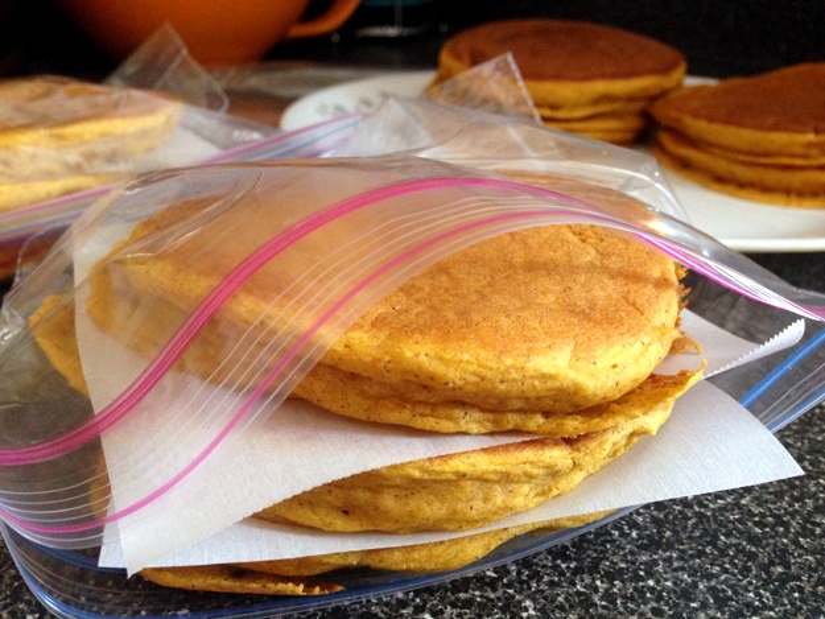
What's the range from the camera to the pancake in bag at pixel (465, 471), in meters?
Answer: From the viewpoint of this photo, the pancake in bag at pixel (465, 471) is 0.250 meters away.
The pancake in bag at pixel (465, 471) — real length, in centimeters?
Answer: The object referred to as the pancake in bag at pixel (465, 471) is roughly 12.8 centimeters long.
